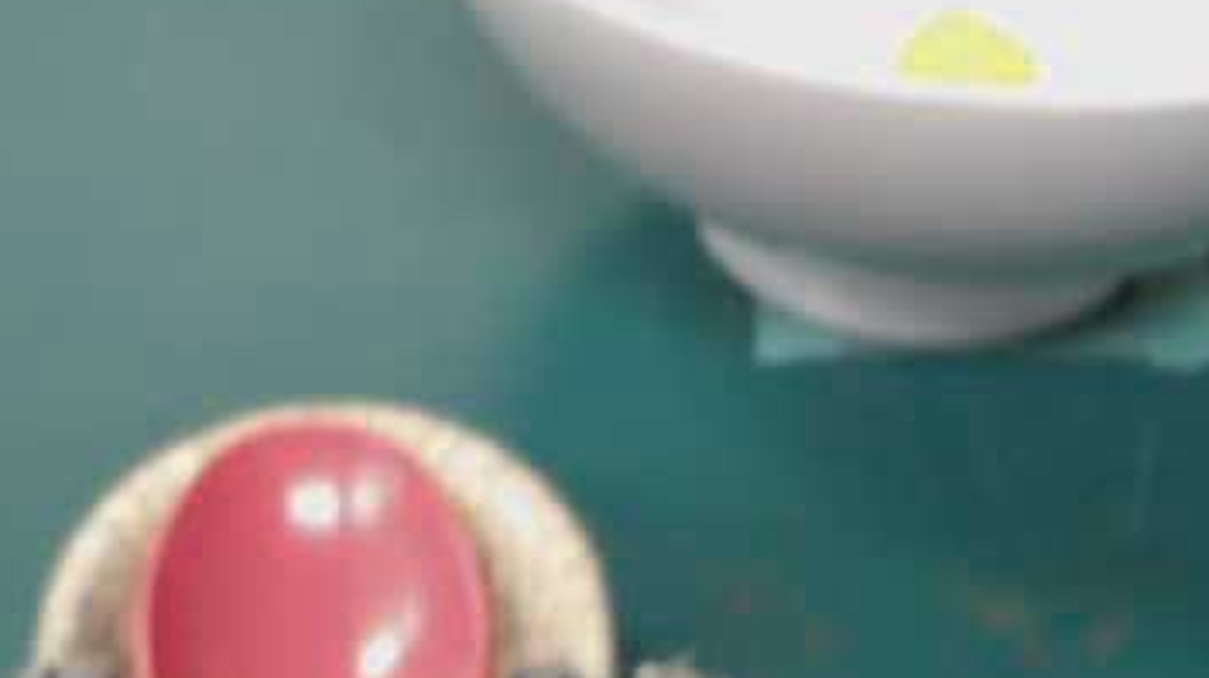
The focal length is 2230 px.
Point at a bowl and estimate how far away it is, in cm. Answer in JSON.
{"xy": [916, 172], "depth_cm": 24.2}
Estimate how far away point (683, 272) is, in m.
0.327
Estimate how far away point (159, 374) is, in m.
0.316
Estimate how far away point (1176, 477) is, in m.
0.292
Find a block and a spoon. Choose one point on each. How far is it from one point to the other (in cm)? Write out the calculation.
Block: at (967, 49), depth ≈ 32.9 cm
Spoon: at (316, 652), depth ≈ 24.9 cm
Gap across the image ≈ 13.0 cm
Depth gap = 32.9 - 24.9 = 8.0 cm
Distance = √(gap across the image² + depth gap²) = √(13.0² + 8.0²) = 15.3 cm
